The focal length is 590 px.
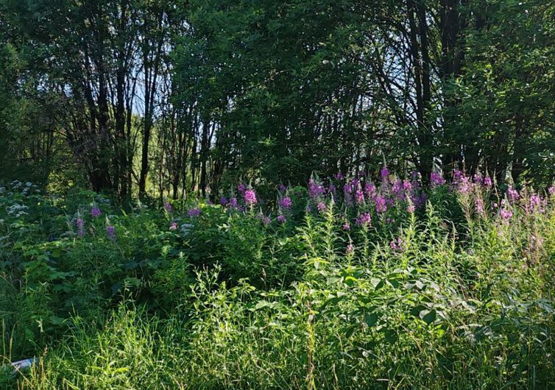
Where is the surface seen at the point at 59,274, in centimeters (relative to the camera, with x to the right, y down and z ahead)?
(-192, 70, 559)

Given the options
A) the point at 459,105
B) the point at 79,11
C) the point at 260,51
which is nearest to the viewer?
the point at 459,105

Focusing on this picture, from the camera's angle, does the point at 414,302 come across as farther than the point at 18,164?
No

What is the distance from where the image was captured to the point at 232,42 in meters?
10.2

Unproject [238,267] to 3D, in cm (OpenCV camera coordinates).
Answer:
(-32, 63, 524)

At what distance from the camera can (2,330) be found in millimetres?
5337

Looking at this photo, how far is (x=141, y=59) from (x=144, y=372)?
14330mm

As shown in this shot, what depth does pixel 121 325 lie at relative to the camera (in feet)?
15.0

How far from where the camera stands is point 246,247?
523 cm

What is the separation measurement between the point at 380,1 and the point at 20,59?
971cm

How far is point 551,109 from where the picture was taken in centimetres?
796

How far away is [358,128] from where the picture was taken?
10.4m

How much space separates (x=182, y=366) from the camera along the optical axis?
3.90m

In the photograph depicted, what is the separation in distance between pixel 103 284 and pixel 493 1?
6399mm

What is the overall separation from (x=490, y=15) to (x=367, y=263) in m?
5.63

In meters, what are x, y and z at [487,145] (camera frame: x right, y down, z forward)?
(3.15, -0.74, 8.46)

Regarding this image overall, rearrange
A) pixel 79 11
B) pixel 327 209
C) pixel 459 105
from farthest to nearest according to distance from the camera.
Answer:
1. pixel 79 11
2. pixel 459 105
3. pixel 327 209

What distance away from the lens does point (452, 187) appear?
22.2 ft

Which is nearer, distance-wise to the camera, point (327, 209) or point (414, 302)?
point (414, 302)

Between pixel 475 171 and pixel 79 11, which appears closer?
pixel 475 171

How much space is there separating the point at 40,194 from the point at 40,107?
2.67 metres

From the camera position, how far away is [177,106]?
14580mm

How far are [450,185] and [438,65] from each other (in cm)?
413
